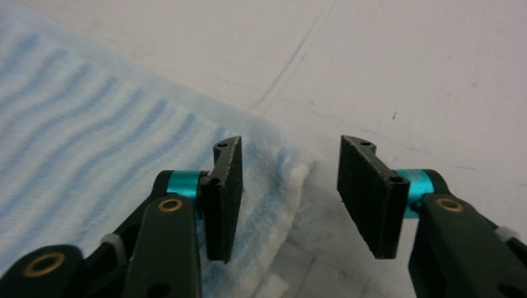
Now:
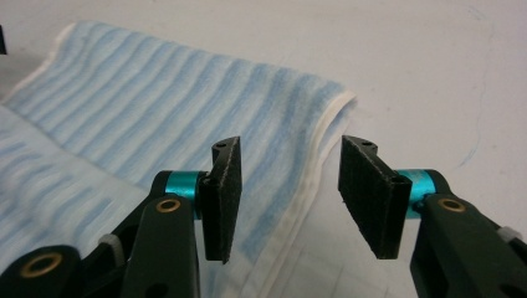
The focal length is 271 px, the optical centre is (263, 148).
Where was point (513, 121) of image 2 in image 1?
out of view
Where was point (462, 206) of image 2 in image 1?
on the gripper
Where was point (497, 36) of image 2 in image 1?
out of view
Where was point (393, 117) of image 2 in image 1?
[483, 96]
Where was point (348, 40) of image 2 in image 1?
out of view
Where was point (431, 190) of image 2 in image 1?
on the gripper
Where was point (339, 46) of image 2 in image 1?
out of view
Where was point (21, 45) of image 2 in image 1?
out of view
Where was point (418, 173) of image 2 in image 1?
on the gripper
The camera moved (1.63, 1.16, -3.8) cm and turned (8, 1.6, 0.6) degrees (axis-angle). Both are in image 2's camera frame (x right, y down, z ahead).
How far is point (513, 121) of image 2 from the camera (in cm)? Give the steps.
Same point in image 1: out of view, so can't triangulate
Depth: about 15.1 cm
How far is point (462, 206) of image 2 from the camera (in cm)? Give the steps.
Same point in image 1: it moves with the camera, so can't triangulate
Depth: about 6.7 cm
